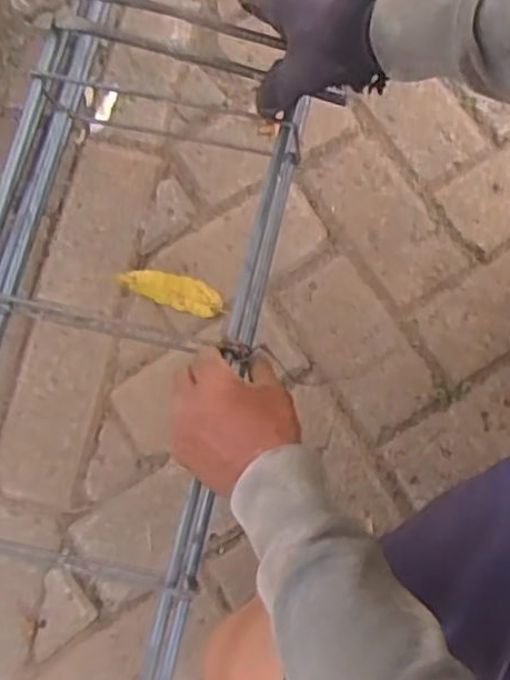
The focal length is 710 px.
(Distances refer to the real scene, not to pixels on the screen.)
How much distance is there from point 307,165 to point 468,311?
0.241 metres

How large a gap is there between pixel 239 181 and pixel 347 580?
0.496 meters

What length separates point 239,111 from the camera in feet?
2.658

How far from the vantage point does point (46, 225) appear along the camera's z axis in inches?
32.21

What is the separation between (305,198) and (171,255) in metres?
0.159

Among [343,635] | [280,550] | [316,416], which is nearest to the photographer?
[343,635]

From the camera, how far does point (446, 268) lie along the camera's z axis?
0.754 m

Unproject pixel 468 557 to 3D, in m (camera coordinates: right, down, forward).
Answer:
(0.162, 0.164, 0.521)

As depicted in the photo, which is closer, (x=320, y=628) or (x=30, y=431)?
(x=320, y=628)

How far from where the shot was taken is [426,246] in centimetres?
75.5

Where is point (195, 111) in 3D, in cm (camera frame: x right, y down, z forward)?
(-6.5, -25.6, 80.3)

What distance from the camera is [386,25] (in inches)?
17.44

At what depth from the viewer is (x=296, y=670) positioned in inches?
15.55

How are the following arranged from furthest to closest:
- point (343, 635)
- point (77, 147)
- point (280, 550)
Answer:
point (77, 147)
point (280, 550)
point (343, 635)

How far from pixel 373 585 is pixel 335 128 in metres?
0.531

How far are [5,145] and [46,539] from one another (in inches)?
17.15

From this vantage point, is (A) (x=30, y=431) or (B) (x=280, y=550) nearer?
(B) (x=280, y=550)

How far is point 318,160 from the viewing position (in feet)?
2.563

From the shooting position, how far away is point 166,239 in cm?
78.7

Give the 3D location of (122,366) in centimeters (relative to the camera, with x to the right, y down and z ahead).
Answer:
(-13.8, 2.8, 77.8)

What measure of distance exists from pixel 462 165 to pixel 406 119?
81mm

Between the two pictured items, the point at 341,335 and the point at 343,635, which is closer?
the point at 343,635

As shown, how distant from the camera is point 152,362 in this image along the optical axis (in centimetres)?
76.6
